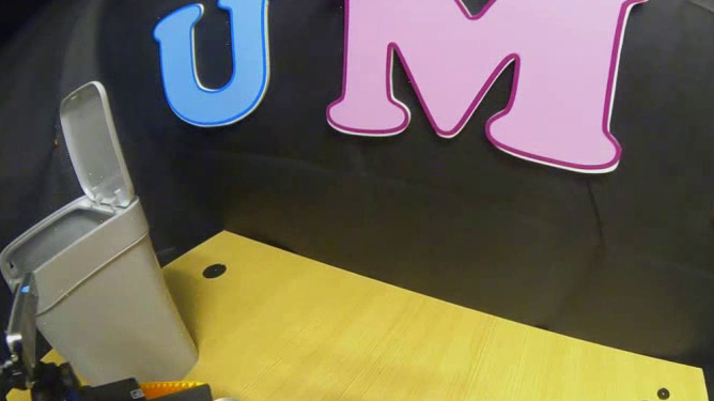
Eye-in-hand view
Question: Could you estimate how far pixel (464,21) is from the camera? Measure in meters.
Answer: 0.309 meters

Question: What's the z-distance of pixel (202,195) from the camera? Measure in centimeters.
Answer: 76.6 centimeters

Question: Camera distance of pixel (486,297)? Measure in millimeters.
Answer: 487 millimeters

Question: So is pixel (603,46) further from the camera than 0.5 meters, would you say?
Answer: nope

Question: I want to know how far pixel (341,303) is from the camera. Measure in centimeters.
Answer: 57.2 centimeters

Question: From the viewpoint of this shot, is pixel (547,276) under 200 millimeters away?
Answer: nope

